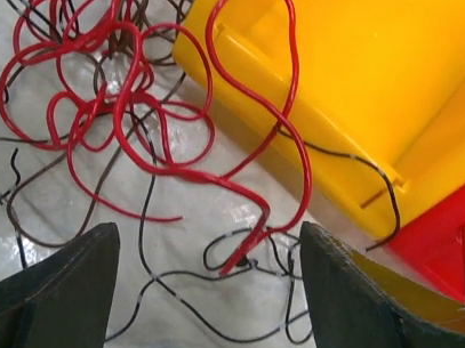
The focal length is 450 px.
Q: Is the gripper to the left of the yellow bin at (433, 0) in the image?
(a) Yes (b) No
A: (a) Yes
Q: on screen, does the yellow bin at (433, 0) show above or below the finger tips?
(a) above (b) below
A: (a) above
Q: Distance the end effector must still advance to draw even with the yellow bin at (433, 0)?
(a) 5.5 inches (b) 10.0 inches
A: (a) 5.5 inches
